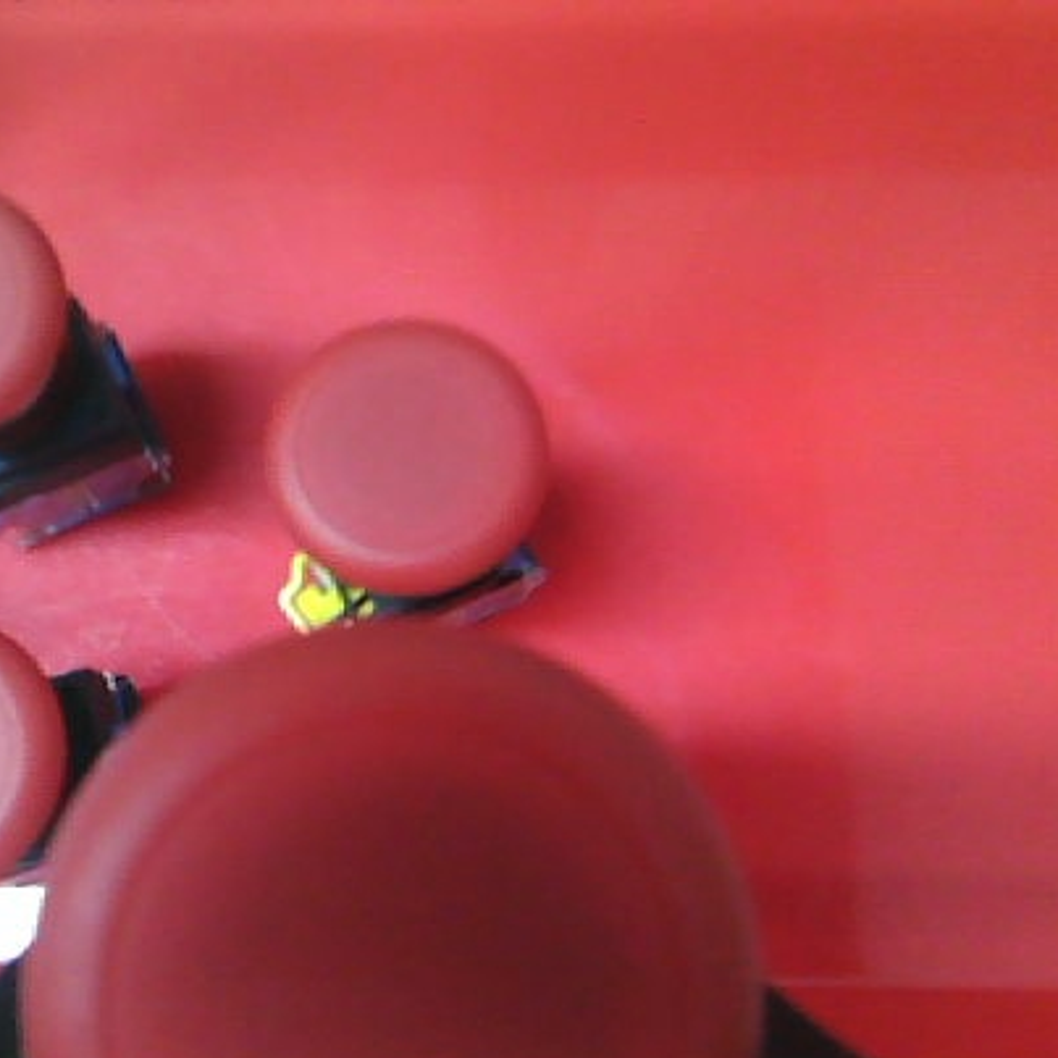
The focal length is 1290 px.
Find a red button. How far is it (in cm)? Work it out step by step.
Pixel: (389, 970)
Edge pixels: (38, 942), (752, 942)
Span in pixels = 752 - 38 = 714 px
Actual span ≈ 3.9 cm
Depth = focal length * actual span / span in pixels = 1290 * 3.9 / 714 = 7.0 cm
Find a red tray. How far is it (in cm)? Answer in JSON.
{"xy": [833, 274], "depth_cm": 25.2}
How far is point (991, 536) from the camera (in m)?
0.24
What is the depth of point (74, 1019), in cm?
6.8
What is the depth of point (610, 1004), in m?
0.07
